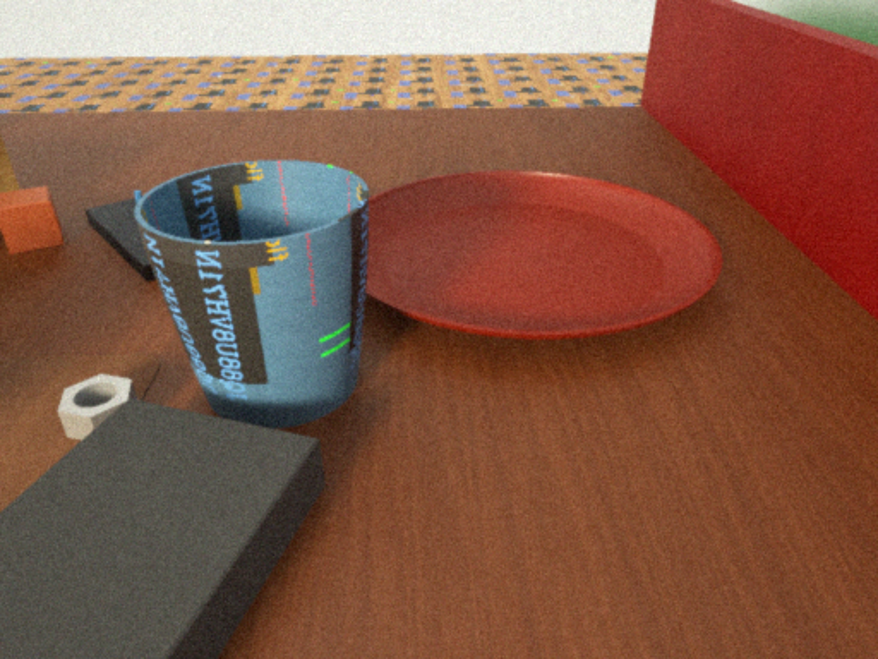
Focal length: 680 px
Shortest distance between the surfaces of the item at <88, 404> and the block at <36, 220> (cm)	18.4
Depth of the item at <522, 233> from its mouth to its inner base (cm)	1.4
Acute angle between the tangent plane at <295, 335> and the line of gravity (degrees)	7
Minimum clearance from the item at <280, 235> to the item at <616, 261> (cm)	2.3
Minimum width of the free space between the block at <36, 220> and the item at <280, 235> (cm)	18.0
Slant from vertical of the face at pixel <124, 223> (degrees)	90
